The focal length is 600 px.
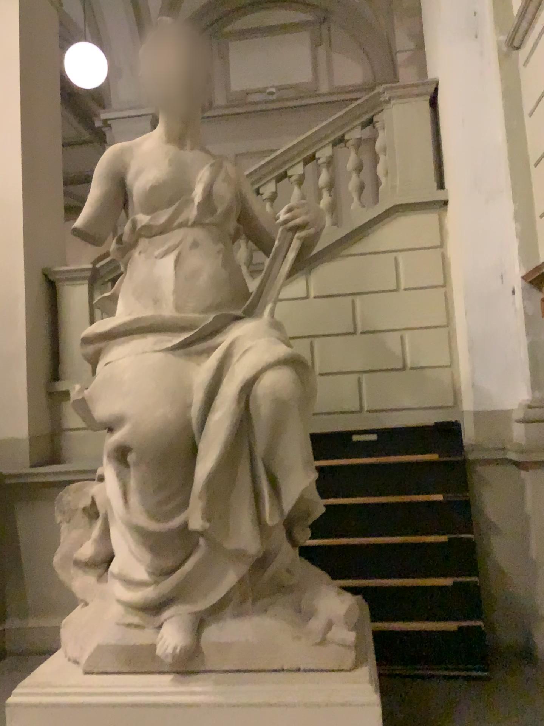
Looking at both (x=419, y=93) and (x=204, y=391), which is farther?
(x=419, y=93)

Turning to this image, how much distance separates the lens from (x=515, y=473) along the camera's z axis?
399 cm

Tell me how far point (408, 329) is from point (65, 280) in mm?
2734

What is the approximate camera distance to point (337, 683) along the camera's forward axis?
8.28 feet

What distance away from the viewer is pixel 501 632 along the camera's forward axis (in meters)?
3.93

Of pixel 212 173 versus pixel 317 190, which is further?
pixel 317 190

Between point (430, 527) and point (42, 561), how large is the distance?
9.01 feet

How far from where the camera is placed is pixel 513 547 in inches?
156

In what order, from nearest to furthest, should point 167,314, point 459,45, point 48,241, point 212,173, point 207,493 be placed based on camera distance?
1. point 207,493
2. point 167,314
3. point 212,173
4. point 459,45
5. point 48,241

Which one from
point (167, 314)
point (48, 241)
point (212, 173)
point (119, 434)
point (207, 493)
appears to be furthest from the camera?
point (48, 241)

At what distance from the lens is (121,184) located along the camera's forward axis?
310 centimetres

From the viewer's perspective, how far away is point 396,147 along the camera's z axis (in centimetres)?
470

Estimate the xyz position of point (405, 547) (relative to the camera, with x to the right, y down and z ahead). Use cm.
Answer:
(86, 123, 387)

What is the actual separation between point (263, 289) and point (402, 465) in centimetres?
171

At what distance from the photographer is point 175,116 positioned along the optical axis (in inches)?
125

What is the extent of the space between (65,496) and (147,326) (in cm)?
111

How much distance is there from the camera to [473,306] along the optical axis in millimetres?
4230

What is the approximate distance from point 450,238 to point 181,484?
9.31 ft

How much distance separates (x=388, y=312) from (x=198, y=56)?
2256 millimetres

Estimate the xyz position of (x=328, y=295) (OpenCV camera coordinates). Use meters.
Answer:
(0.44, -0.46, 4.60)

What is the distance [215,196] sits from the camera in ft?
10.4

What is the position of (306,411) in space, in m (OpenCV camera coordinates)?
(0.17, 0.28, 3.00)

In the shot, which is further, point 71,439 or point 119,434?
point 71,439
